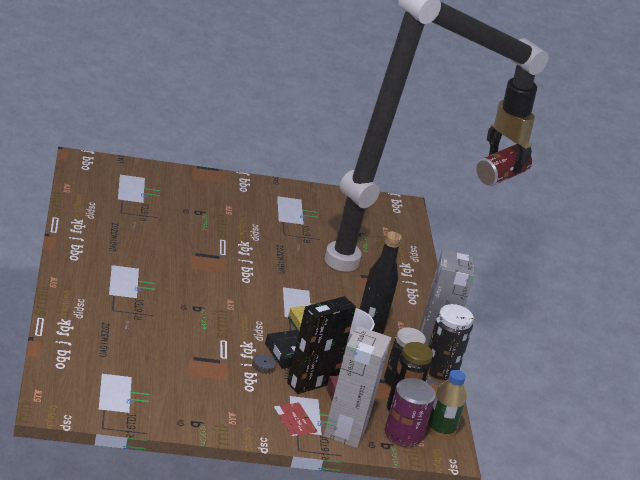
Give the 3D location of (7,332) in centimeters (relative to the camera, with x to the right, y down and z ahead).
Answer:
(-86.4, 25.6, 448.3)

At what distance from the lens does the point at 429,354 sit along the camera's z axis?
3.019 meters

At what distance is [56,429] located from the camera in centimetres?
286.3

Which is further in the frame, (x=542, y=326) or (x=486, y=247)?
(x=486, y=247)

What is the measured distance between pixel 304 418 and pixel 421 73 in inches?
136.96

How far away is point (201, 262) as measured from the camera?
133.11 inches

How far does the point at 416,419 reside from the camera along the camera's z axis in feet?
9.750

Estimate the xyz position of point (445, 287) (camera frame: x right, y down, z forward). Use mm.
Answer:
(247, 94, 3195)

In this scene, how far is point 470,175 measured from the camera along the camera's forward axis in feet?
18.804

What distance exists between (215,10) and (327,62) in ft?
1.747

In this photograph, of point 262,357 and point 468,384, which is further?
point 468,384

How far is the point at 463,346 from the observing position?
124.69 inches

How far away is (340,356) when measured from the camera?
309.0 centimetres

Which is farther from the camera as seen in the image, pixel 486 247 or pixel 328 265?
pixel 486 247

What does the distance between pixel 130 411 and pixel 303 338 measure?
348mm

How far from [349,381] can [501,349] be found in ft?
6.667

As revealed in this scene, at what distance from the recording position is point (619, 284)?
5321 mm
